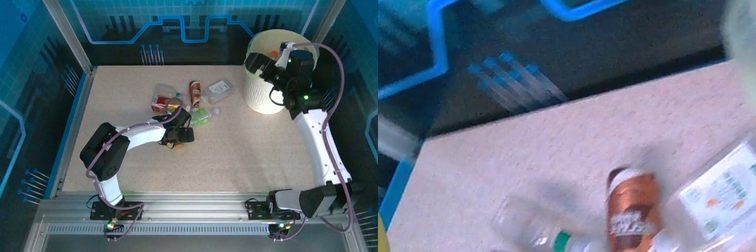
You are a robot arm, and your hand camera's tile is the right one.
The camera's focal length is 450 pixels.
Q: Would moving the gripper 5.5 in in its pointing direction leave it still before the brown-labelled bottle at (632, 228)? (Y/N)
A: Y
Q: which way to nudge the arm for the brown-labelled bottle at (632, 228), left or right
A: right
